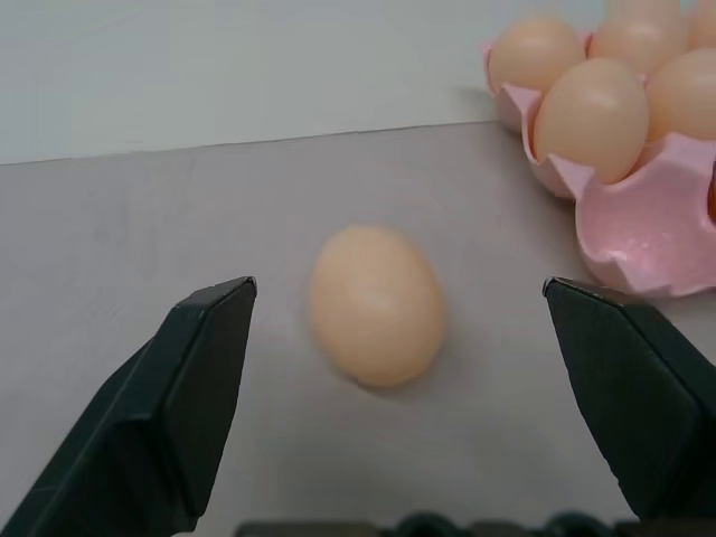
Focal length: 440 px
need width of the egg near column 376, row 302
Maybe 4 centimeters.
